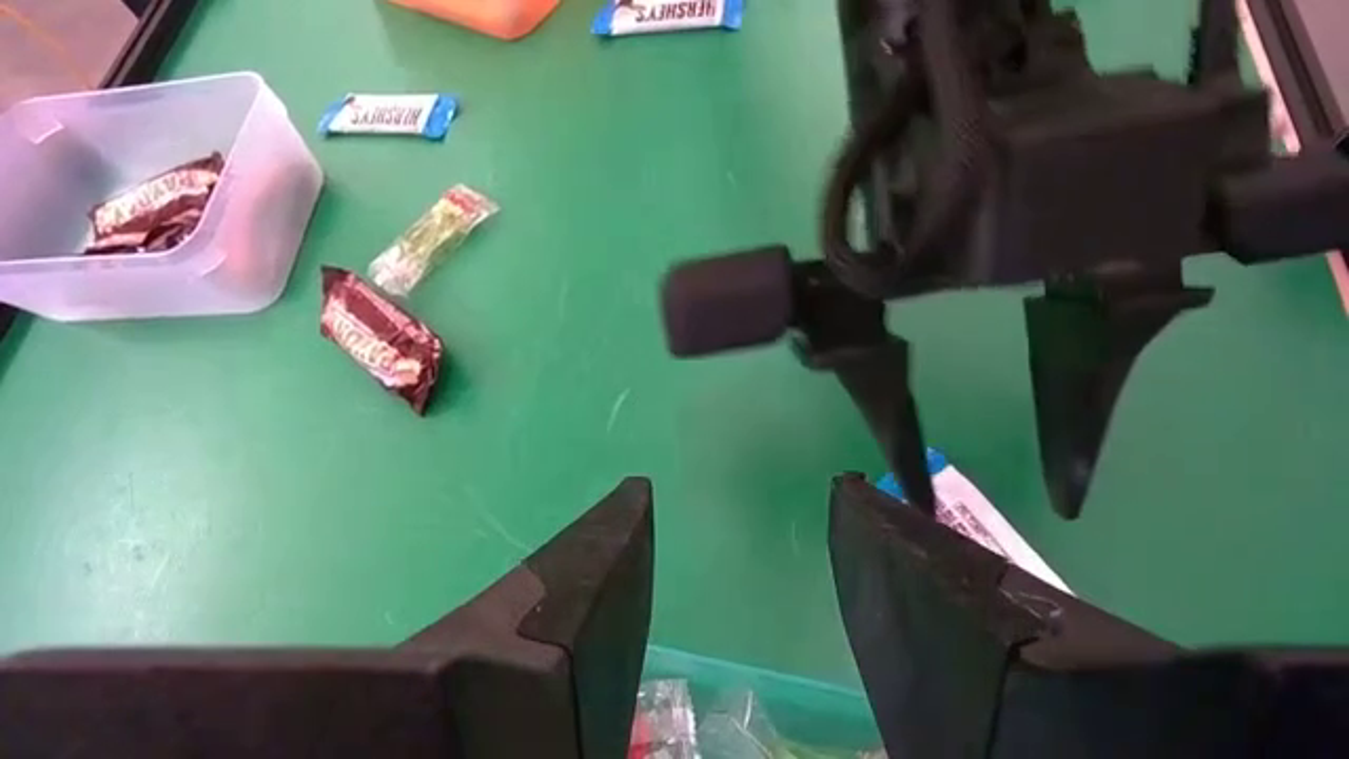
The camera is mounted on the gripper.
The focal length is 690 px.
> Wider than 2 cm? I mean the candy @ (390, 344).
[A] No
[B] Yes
B
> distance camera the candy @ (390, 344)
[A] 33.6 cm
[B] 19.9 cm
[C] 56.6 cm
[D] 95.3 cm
A
